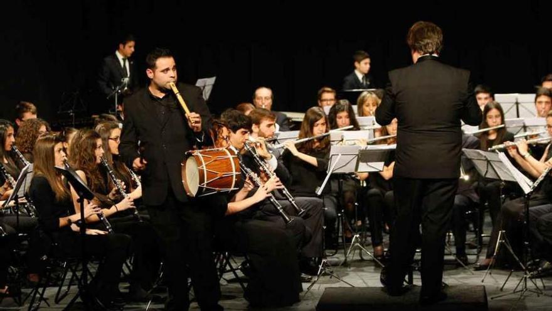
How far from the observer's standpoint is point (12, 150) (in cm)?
1368

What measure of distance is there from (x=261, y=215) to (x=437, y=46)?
3.34 metres

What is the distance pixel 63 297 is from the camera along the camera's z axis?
38.4ft

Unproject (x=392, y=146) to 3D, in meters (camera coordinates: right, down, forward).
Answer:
(0.95, -0.07, 13.33)

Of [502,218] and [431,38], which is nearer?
[431,38]

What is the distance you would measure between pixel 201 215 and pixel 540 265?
13.7ft

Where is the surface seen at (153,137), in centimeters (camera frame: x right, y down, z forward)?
(-71, -10, 942)

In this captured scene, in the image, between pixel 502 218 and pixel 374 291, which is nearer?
pixel 374 291

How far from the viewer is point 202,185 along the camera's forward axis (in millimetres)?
9078

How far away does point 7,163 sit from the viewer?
43.6 feet

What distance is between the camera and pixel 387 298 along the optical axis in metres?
9.73

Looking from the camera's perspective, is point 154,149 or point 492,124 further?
point 492,124

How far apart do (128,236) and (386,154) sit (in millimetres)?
2618

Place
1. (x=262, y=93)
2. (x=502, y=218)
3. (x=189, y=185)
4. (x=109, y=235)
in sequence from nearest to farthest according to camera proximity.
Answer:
(x=189, y=185)
(x=109, y=235)
(x=502, y=218)
(x=262, y=93)

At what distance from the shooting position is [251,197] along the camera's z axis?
1121cm

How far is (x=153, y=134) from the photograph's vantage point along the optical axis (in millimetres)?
9422

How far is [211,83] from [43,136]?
26.7 feet

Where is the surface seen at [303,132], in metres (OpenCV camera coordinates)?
(0.24, -0.21, 14.58)

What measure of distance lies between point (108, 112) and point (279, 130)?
3.90 metres

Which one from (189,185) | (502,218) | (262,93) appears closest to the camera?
(189,185)

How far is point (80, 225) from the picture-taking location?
10.5 meters

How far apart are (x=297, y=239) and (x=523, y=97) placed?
5.75 meters

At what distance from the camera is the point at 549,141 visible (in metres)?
13.3
